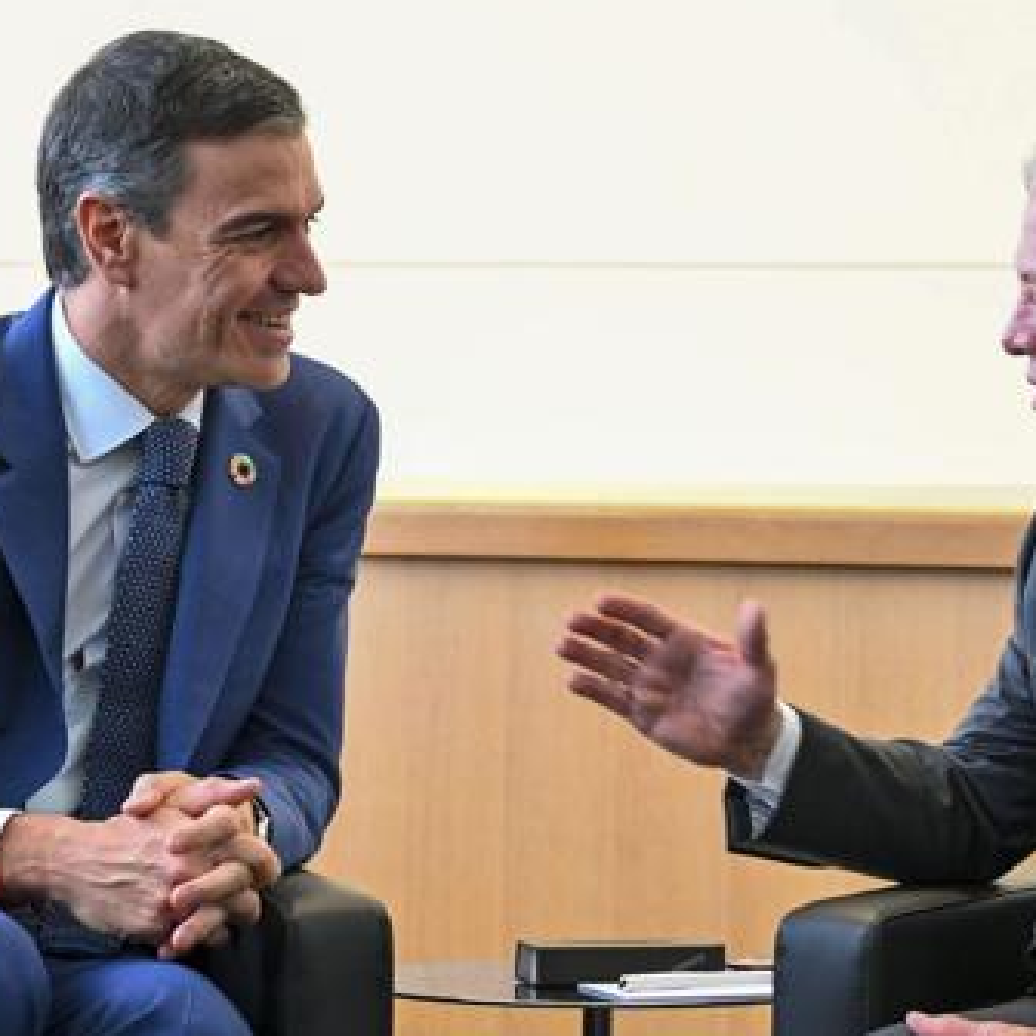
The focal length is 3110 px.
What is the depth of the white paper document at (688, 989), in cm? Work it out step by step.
Edges: (579, 990), (774, 986)
Physical span ≈ 20.3 cm
Span in the image = √((774 − 579)² + (990 − 986)²) = 195 px
Distance from the camera = focal length × physical span ÷ span in the image = 3110 × 20.3 ÷ 195 = 323.8 cm
